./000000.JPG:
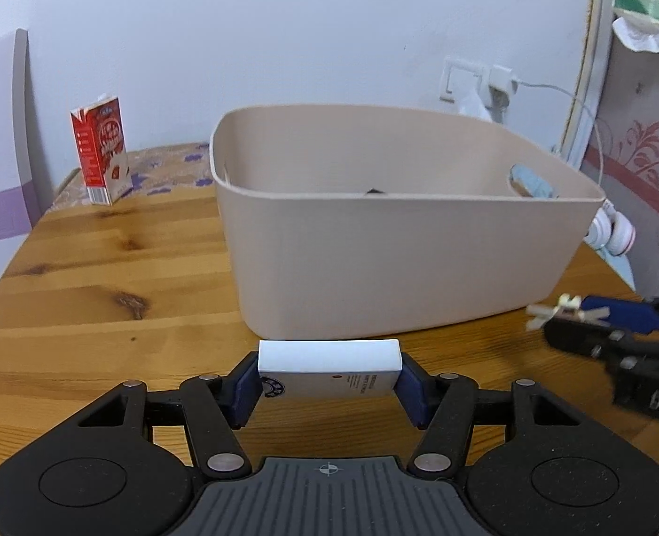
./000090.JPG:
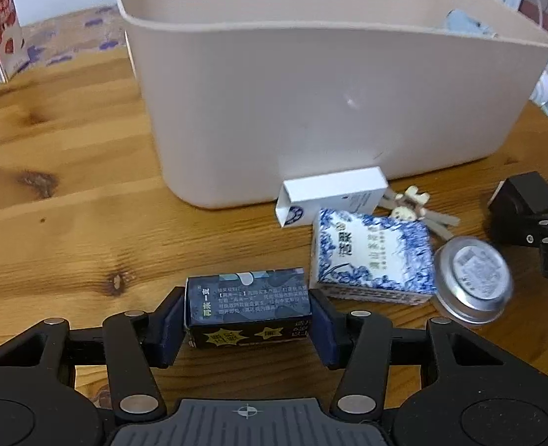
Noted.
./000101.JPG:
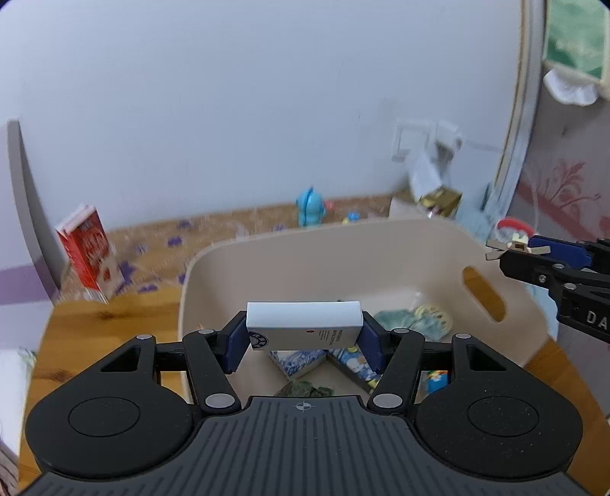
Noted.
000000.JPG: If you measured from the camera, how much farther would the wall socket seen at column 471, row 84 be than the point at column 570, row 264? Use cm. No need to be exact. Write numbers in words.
twenty-five centimetres
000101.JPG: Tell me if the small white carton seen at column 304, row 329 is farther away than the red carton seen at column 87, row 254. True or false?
false
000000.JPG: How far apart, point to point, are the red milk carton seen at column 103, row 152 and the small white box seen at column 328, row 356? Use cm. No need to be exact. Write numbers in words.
thirty-eight centimetres
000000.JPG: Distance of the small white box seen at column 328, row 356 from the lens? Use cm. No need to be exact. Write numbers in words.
thirteen centimetres
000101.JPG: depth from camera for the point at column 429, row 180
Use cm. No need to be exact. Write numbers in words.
fifty centimetres
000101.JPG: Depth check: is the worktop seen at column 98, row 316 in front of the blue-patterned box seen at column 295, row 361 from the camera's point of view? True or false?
false
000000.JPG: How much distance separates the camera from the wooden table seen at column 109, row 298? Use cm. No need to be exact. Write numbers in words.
twenty-five centimetres
